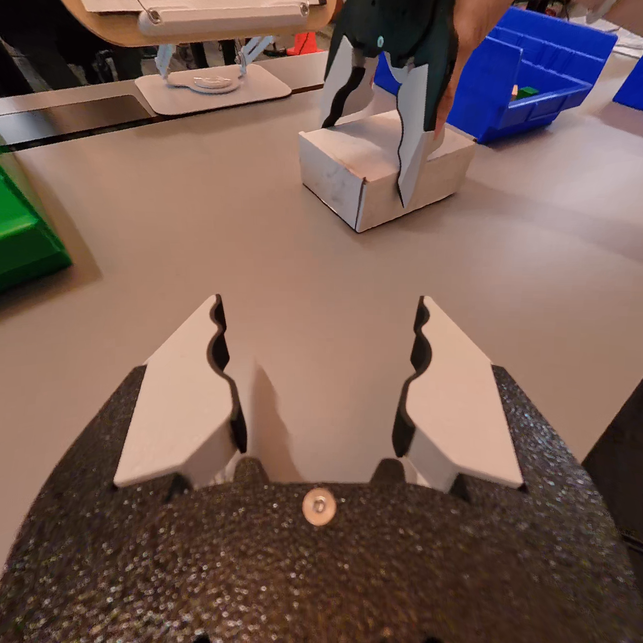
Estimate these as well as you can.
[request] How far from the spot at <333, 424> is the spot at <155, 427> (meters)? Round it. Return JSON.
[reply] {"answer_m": 0.12}
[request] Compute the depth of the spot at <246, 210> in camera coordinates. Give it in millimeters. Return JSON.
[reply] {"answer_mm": 288}
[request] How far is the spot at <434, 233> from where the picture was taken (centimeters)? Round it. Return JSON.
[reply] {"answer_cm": 28}
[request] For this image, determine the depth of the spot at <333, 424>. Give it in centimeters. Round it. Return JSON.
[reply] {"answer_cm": 17}
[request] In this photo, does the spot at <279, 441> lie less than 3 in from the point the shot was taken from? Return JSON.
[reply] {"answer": false}
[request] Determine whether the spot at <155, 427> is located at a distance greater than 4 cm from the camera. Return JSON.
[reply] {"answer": true}
